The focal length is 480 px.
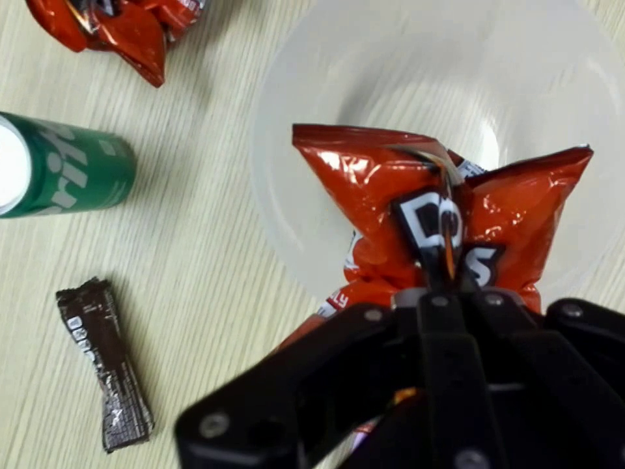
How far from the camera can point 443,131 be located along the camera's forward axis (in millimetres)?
328

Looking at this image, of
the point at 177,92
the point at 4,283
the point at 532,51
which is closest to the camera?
the point at 532,51

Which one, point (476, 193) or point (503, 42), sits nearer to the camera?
point (476, 193)

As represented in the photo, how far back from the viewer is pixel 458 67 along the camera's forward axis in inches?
12.46

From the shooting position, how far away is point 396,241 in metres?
0.159

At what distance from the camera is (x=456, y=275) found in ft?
0.474

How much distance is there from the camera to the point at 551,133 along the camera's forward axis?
317mm

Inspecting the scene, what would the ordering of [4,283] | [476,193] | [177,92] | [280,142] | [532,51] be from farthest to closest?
[4,283], [177,92], [532,51], [280,142], [476,193]

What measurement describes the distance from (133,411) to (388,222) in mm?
290

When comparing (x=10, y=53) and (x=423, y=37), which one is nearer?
(x=423, y=37)

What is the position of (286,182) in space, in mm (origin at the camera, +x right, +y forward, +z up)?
(-15, 287, 31)

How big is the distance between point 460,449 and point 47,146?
267mm

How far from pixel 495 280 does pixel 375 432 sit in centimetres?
8.7

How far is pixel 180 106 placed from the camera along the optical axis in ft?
1.161

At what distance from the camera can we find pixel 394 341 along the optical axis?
121mm

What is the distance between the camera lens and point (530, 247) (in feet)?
0.510

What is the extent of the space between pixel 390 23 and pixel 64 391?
1.198ft

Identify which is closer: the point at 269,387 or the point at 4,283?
the point at 269,387

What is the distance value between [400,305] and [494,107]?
232 mm

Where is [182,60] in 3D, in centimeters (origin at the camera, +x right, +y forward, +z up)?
(-9.2, 34.9, 12.4)

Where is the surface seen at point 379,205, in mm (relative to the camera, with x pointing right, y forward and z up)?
(23, 161, 10)

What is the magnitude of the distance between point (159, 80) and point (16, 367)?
256 mm

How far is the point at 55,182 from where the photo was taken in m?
0.272
